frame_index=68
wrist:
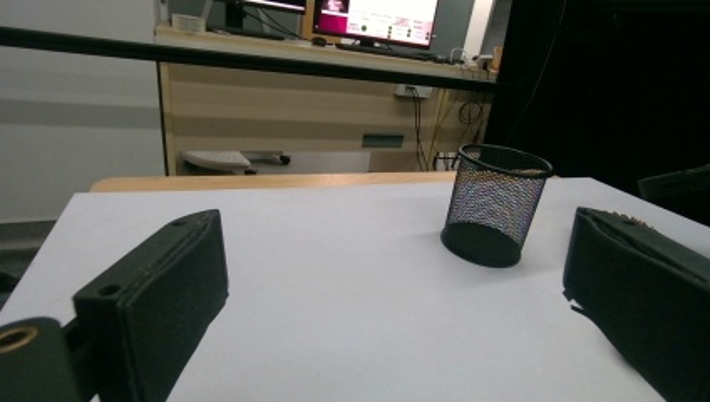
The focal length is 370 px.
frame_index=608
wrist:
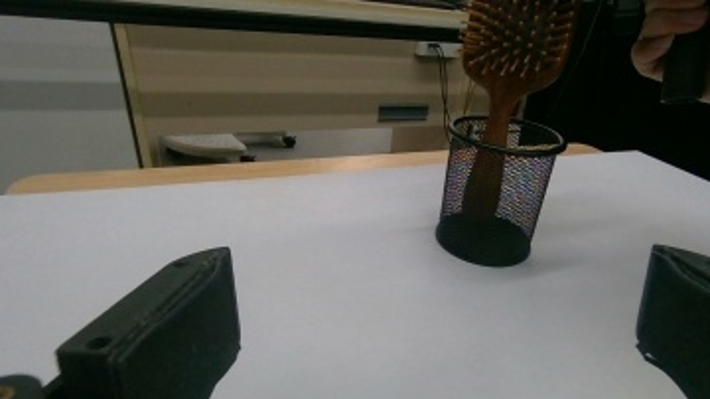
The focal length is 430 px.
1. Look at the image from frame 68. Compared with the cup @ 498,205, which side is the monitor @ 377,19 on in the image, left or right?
left
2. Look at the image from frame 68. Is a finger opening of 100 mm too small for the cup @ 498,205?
nope
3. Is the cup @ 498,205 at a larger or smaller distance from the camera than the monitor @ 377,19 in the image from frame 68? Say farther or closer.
closer
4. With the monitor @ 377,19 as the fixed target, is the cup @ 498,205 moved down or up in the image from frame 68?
up
